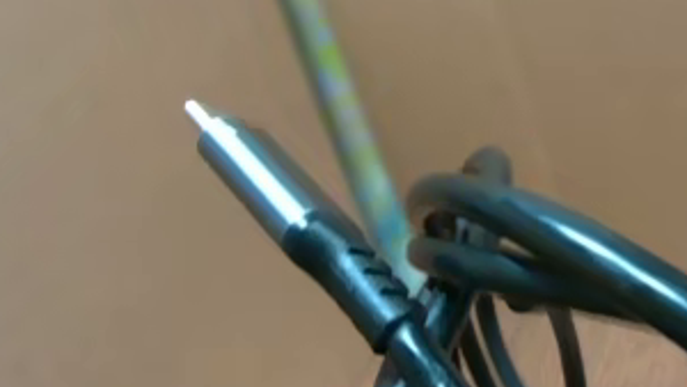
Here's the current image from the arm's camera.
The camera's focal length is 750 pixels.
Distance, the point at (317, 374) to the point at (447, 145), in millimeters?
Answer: Somewhere around 302 mm.
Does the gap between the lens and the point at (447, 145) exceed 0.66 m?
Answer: Yes.
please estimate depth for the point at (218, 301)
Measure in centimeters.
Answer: 73.5 cm, roughly.
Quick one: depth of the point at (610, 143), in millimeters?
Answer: Approximately 763 mm.
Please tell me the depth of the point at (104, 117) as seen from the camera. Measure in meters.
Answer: 0.651 m or so.
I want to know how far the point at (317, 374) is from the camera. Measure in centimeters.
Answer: 83.4 cm.
